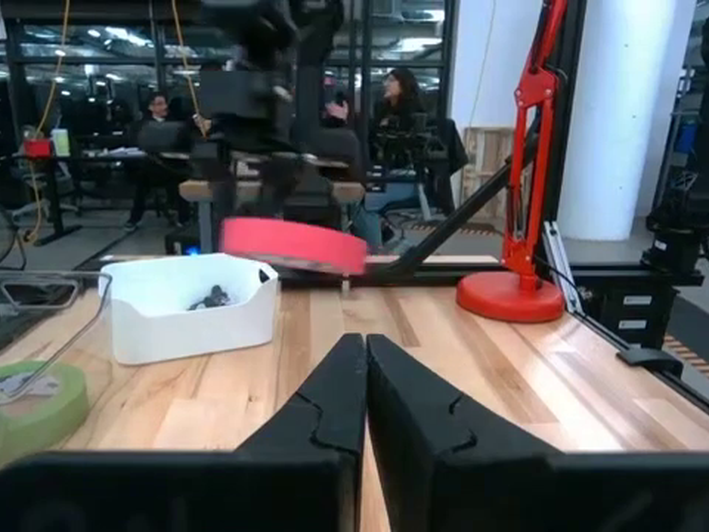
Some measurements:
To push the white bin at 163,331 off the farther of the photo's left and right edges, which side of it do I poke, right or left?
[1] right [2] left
2
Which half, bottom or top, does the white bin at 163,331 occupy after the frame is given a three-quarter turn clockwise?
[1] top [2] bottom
2
